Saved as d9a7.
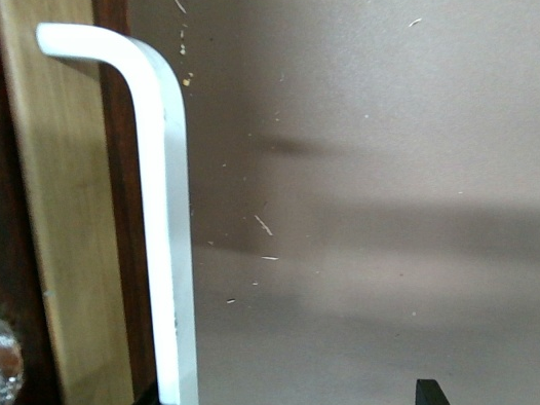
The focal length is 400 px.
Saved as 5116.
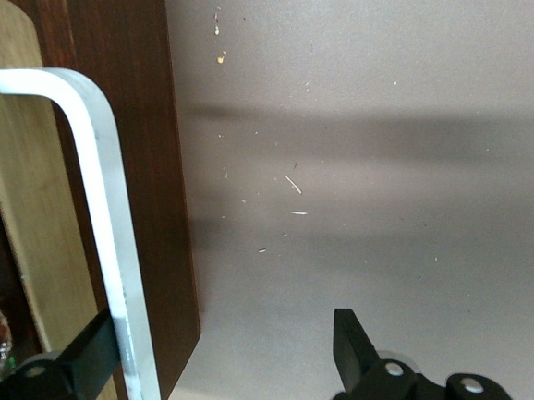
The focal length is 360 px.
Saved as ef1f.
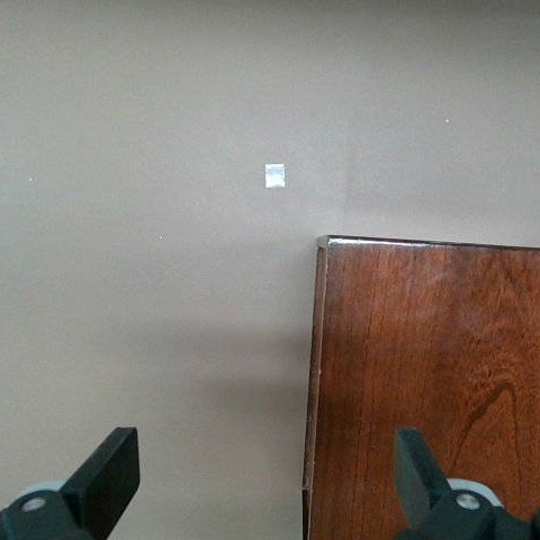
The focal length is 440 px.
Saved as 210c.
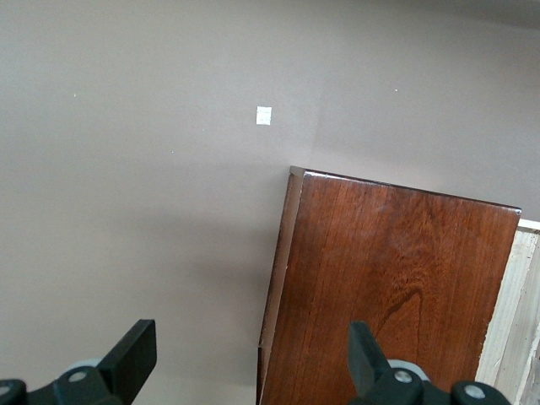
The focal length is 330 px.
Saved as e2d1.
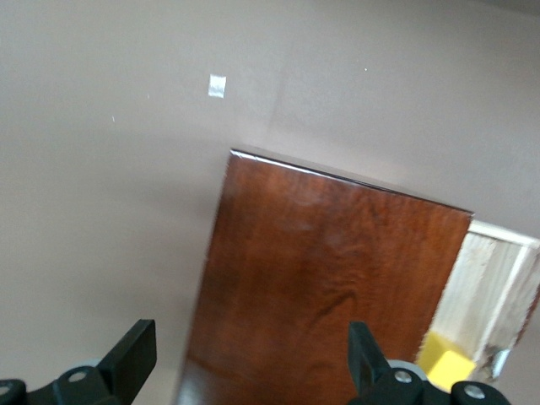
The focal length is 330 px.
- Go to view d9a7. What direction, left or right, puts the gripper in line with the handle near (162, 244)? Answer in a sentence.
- The side of the gripper that the handle near (162, 244) is on is the left.
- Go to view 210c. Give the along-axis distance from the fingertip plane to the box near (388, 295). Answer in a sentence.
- Only counting the approach direction, the box near (388, 295) is forward of the fingertip plane by 21.2 cm.
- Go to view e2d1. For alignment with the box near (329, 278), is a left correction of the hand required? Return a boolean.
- false
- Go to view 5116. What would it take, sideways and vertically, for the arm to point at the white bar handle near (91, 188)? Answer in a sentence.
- The end effector points straight at the white bar handle near (91, 188) after shifting 4.4 cm to the left and 6.4 cm up.
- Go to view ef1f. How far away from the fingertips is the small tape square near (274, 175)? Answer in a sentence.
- Distance from the claw tips to the small tape square near (274, 175) is estimated at 43.7 cm.
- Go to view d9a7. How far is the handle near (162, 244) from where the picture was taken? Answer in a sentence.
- The handle near (162, 244) is at a depth of 11.4 cm.
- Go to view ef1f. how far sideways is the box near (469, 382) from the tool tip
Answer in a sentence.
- To be in line with the box near (469, 382), the fingertips should slide 15.7 cm to the right.
